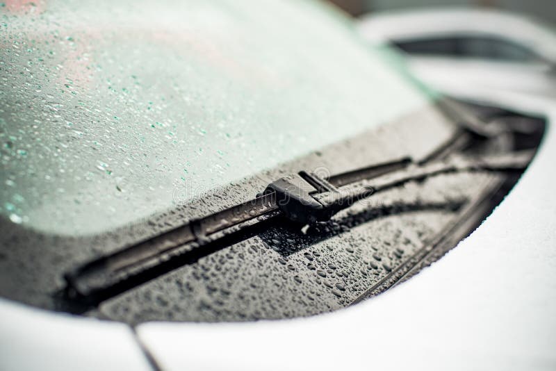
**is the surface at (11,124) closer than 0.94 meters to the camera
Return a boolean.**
True

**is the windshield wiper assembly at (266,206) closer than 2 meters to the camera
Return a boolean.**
True

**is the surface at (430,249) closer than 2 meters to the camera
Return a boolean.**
True

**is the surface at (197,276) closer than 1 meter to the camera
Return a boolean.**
True

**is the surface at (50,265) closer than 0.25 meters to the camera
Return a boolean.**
False

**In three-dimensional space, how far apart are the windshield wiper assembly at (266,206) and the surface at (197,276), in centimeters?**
11.1 centimeters.

